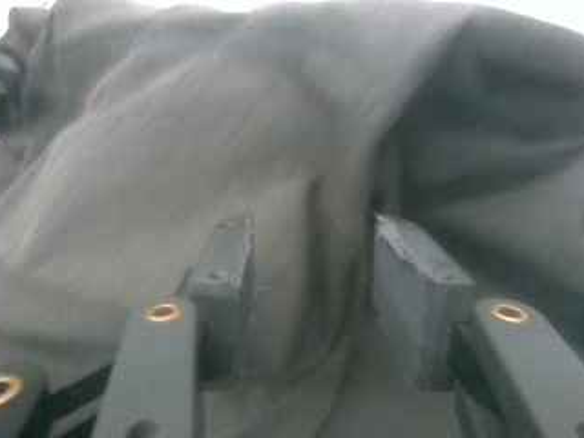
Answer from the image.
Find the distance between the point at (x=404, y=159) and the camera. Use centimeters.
~13.1 cm
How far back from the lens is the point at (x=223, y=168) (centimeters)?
~12.7 cm
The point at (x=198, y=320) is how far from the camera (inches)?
~2.7 in
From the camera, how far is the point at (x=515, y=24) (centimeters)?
~10.4 cm
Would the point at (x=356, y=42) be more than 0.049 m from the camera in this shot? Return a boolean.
true
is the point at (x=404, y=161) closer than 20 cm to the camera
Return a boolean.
true
